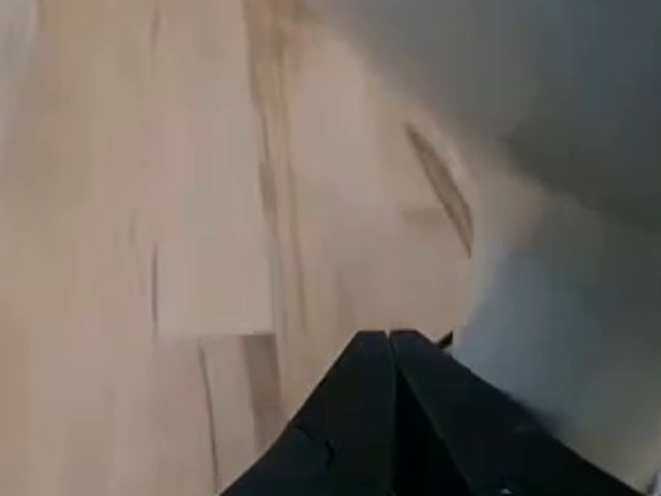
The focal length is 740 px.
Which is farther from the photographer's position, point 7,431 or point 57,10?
point 57,10

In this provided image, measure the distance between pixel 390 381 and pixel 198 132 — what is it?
202 millimetres

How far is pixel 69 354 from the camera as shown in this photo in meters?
0.20

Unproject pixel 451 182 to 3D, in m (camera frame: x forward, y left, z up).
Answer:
(0.263, -0.043, 0.024)

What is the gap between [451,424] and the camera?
75 millimetres

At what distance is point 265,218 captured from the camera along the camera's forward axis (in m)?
0.24

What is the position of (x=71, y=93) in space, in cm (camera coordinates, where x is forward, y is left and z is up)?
(28.0, 9.9, 5.9)

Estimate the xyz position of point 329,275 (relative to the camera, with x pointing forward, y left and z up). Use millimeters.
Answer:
(229, 0, -8)

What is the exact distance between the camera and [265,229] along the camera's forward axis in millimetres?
240

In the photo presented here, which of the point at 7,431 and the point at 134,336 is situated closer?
the point at 7,431

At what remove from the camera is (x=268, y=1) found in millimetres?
338

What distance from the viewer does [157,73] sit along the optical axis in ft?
0.96

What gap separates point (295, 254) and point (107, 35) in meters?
0.14

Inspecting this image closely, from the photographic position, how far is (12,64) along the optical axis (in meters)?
0.29

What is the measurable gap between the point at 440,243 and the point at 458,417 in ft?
0.55

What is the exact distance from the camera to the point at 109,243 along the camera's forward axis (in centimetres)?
23.0

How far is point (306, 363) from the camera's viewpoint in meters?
0.21

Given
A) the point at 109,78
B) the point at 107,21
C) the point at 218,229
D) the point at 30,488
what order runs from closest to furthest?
the point at 30,488 < the point at 218,229 < the point at 109,78 < the point at 107,21

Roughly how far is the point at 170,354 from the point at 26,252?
2.36 inches

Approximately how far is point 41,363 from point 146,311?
3.2 cm

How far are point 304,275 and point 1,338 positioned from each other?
8.9 cm

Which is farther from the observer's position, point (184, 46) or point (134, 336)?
point (184, 46)

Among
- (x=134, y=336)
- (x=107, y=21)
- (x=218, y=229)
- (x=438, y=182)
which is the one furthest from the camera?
(x=107, y=21)
